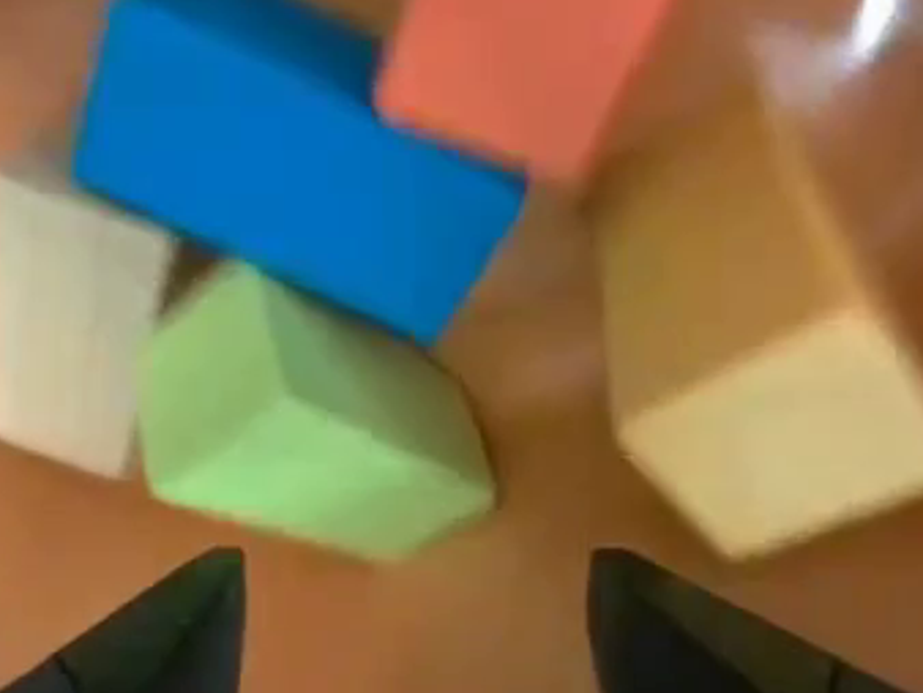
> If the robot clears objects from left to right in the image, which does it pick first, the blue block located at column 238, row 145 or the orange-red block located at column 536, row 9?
the blue block
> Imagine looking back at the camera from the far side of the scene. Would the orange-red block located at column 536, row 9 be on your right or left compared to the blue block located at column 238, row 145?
left
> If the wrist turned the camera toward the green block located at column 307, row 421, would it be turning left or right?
left
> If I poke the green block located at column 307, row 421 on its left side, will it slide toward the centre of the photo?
yes
